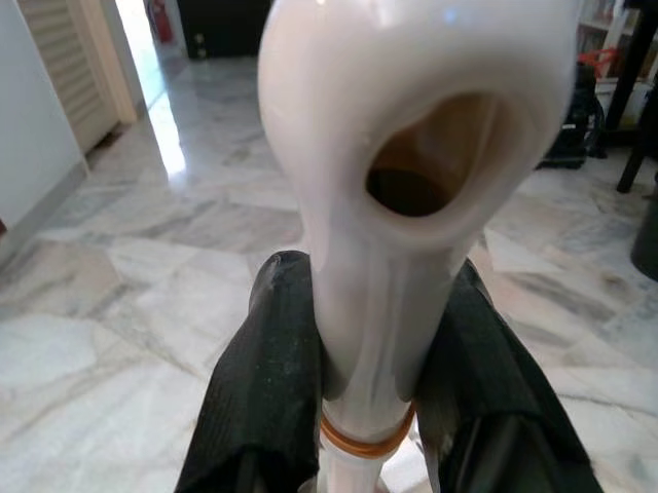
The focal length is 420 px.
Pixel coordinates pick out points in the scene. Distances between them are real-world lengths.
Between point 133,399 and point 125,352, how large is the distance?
0.479ft

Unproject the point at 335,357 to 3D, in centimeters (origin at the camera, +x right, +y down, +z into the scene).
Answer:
(0.0, 1.9, 7.0)

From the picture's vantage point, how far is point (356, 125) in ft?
0.178

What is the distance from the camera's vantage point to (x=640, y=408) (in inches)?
35.31

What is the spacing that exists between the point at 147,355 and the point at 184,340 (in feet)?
0.302

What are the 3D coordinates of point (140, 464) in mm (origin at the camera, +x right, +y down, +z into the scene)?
(-383, 437, 827)

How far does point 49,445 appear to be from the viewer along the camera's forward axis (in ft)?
2.835

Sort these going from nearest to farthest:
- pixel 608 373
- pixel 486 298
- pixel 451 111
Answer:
1. pixel 451 111
2. pixel 486 298
3. pixel 608 373

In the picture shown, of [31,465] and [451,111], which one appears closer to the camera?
[451,111]

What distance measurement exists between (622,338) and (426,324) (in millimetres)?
1234

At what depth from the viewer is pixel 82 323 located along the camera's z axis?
3.704 feet

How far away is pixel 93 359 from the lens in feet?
3.370

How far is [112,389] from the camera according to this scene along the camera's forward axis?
0.959m

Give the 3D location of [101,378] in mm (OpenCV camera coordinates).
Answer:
(-549, 317, 985)

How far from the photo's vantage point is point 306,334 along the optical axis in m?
0.068

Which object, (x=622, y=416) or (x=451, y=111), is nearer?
(x=451, y=111)

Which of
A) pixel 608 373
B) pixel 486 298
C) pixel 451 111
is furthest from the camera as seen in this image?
pixel 608 373

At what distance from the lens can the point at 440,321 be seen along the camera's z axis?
0.244ft

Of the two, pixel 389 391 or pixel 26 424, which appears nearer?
pixel 389 391

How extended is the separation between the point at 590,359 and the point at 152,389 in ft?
3.362

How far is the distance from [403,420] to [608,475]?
95.9 centimetres

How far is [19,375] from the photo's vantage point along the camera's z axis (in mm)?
998

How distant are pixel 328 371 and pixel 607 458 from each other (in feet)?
3.282
